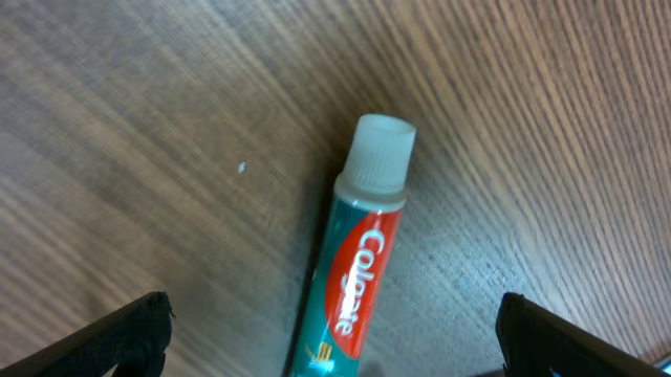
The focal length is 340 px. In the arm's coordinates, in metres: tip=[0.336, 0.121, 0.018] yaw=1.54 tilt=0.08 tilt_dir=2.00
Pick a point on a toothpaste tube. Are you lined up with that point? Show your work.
Toothpaste tube: pixel (359, 263)
Where the gripper would land: (329, 278)
Error right in the picture ≈ 0.008 m
Error up in the picture ≈ 0.007 m
Picture right, in the arm's axes = (cos(yaw), sin(yaw)) = (cos(1.54), sin(1.54)) = (0.031, 1.000)
Picture up, in the arm's axes = (-sin(yaw), cos(yaw)) = (-1.000, 0.031)
Move = error right * picture right + error up * picture up = 0.008 * (0.031, 1.000) + 0.007 * (-1.000, 0.031) = (-0.007, 0.008) m
Target = tip + move = (0.336, 0.121) + (-0.007, 0.008) = (0.329, 0.129) m
Distance to move = sqrt((-0.007)^2 + 0.008^2) = 0.011 m
Lined up (within 0.02 m)? 0.011 < 0.02, so yes
